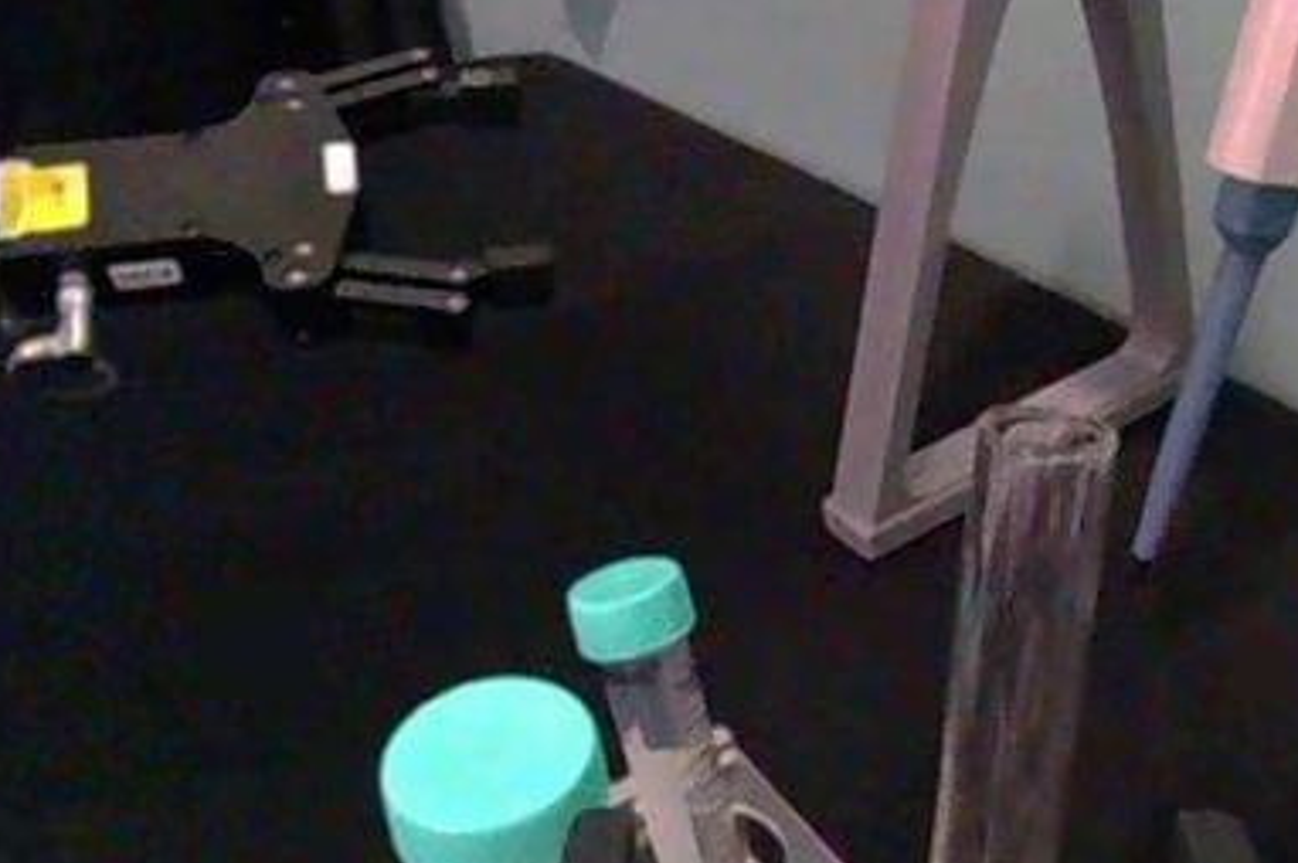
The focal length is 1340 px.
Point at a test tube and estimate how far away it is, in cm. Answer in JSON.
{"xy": [1007, 705], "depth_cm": 17.6}
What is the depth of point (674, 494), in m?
0.470
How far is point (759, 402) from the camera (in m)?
0.517
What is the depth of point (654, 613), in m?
0.237
